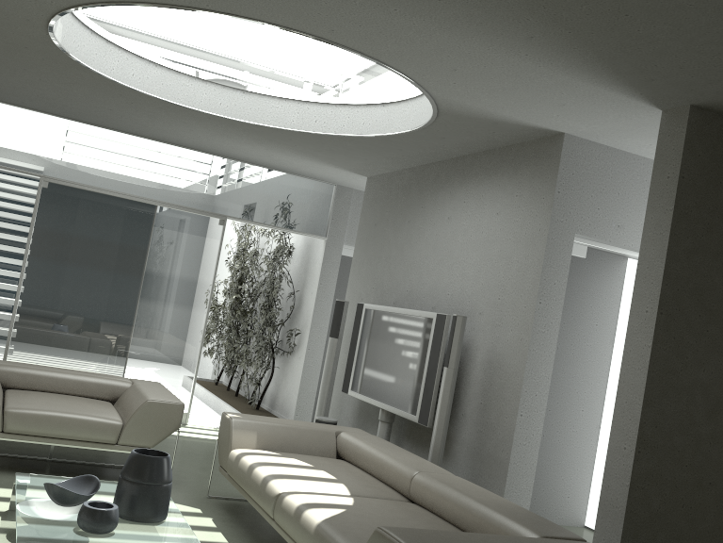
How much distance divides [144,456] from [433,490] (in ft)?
4.77

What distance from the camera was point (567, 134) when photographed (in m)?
5.23

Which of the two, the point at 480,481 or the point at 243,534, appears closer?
the point at 243,534

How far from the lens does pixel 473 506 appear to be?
3.93 meters

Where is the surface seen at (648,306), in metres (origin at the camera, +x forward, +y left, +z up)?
(4.26, -1.46, -0.18)

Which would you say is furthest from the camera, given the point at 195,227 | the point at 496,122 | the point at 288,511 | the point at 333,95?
the point at 195,227

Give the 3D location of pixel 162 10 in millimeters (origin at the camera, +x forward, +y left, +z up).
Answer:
(5126, 1225, 1601)

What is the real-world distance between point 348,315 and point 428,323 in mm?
2072

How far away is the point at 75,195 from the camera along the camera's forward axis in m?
7.83

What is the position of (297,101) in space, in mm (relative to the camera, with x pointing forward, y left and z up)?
(6562, 500, 1336)

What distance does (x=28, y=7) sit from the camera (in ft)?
15.2

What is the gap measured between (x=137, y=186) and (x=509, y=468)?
15.6 ft

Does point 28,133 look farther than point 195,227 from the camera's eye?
No

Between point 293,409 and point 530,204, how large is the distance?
14.0ft

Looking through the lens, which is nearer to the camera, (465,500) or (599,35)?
(599,35)

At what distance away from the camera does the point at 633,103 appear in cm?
440

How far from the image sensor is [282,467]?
15.5ft

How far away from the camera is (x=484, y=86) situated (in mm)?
4571

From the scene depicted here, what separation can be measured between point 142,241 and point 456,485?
4.84 m

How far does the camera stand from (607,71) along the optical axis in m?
3.99

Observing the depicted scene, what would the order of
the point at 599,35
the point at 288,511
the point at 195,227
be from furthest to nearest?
the point at 195,227, the point at 288,511, the point at 599,35

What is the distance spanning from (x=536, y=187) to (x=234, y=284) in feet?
18.0

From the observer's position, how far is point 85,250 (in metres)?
7.88
